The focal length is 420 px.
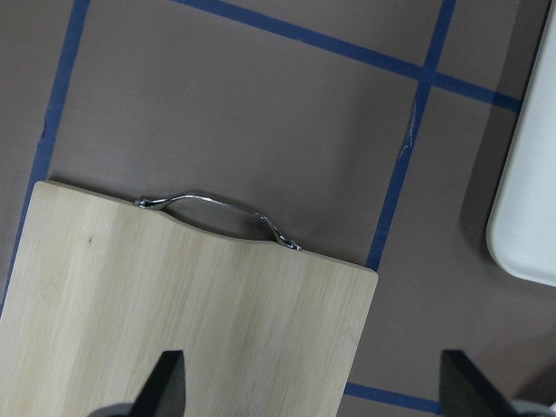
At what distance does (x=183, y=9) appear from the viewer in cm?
28.1

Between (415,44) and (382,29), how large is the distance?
2.6 cm

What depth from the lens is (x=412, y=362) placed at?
31.8cm

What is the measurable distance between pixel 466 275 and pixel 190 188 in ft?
0.707

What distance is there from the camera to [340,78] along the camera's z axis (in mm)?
295

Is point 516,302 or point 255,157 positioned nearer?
point 255,157

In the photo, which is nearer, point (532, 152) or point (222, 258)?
point (222, 258)

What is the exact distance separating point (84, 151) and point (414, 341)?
27.5 cm

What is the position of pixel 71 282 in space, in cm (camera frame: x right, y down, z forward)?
(-13.7, 4.9, 27.7)

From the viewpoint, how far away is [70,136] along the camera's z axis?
28.0 cm

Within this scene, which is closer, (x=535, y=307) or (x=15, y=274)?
(x=15, y=274)

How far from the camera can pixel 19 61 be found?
0.897 feet

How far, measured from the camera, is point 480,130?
0.308 metres

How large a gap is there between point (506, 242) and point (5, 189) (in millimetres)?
358

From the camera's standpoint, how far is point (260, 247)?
28.9cm

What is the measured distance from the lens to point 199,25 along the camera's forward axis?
11.14 inches

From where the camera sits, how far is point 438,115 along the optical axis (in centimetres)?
30.4

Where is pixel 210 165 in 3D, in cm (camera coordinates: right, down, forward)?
(-4.7, -3.0, 29.1)

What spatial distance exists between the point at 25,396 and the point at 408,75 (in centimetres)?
34.6

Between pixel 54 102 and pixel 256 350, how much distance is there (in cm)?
21.7

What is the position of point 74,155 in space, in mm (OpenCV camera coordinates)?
(-137, -36, 281)
